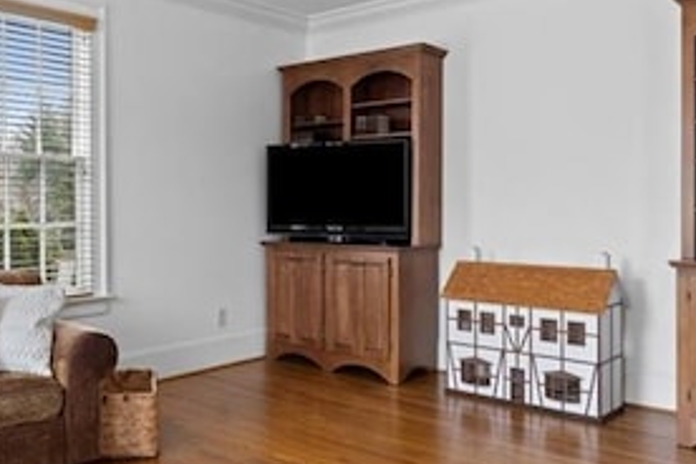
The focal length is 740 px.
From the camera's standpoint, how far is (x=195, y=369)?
202 inches

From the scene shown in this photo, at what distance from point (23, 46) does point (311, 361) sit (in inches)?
117

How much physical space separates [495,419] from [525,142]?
1.82 m

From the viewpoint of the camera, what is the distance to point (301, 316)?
18.1ft

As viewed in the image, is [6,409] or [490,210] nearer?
[6,409]

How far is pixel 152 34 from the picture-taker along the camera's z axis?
479cm

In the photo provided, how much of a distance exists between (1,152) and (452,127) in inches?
120

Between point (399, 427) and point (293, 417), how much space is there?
0.59 m

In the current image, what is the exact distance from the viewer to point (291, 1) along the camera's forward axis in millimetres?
5516

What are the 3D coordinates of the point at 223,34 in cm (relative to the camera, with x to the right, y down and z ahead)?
(-93, -145, 534)

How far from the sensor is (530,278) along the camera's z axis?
4.85 meters

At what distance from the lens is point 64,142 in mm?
4316

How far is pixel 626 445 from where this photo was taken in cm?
404

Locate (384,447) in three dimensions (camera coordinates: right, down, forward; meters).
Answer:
(0.16, 1.06, 3.80)

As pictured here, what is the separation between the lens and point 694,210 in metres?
4.21

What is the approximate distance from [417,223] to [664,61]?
1.74 metres

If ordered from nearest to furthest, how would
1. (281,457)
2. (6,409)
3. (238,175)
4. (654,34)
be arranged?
(6,409)
(281,457)
(654,34)
(238,175)

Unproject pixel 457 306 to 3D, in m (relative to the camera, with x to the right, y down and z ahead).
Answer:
(0.66, 0.47, 4.92)

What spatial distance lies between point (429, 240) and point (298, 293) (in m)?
1.02

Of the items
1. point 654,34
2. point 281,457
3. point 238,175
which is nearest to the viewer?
point 281,457

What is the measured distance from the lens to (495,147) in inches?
206

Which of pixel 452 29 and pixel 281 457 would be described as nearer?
pixel 281 457
